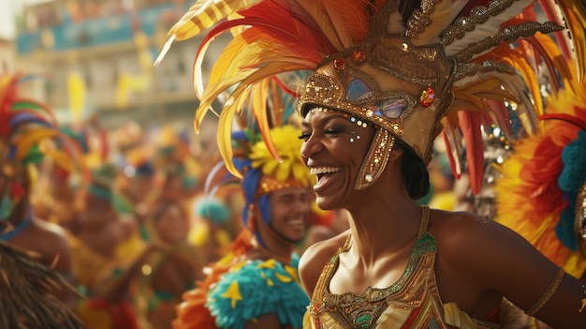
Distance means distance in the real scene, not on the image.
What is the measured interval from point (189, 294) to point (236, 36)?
2.13 metres

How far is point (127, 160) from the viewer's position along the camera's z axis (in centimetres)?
1381

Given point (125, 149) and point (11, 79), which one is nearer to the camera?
point (11, 79)

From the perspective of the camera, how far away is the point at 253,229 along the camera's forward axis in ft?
17.3

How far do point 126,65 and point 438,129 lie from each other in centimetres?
3229

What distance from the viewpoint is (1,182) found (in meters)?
6.77

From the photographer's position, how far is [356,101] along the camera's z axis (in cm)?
320

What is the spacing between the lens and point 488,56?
3330mm

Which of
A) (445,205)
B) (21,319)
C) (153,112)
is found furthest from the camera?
(153,112)

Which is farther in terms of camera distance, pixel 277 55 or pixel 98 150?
pixel 98 150

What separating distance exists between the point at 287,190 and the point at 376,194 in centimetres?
198

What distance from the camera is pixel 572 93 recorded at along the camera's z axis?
147 inches

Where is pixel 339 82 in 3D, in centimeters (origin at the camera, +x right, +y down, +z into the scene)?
(17, -30, 325)

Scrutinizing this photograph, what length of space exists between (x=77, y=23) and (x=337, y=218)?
3000cm

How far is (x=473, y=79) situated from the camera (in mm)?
3256

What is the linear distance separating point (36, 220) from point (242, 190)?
239 centimetres

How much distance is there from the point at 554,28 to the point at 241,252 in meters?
2.61

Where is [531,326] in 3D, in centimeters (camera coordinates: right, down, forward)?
(99, 68, 373)

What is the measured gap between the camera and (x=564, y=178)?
3.78 meters

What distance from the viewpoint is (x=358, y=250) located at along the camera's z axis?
3.38m

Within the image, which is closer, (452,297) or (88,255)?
(452,297)

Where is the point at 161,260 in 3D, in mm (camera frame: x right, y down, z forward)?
(-1259, 914, 8555)

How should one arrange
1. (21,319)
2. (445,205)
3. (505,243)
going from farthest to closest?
(445,205) → (21,319) → (505,243)
